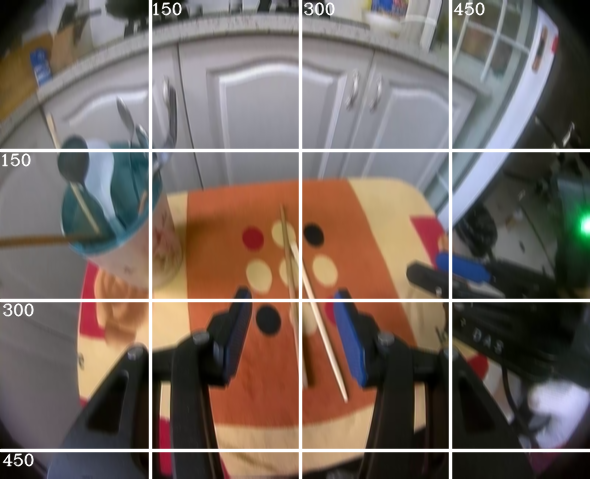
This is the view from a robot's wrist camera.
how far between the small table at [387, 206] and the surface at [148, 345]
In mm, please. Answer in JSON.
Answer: {"answer_mm": 398}
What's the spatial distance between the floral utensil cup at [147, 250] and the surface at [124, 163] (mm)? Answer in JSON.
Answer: {"answer_mm": 109}
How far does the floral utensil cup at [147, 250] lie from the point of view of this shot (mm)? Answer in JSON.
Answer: {"answer_mm": 182}
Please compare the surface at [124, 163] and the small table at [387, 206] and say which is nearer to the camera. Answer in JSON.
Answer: {"answer": "surface at [124, 163]"}
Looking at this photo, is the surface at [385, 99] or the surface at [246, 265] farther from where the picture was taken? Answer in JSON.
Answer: {"answer": "surface at [385, 99]"}
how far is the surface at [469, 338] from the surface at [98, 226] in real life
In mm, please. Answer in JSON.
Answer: {"answer_mm": 332}
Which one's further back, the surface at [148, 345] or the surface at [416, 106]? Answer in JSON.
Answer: {"answer": "surface at [416, 106]"}
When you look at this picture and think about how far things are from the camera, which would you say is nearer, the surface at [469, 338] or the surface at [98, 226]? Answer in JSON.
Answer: {"answer": "surface at [469, 338]"}
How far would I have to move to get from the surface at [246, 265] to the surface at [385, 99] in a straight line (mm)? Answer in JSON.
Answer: {"answer_mm": 568}
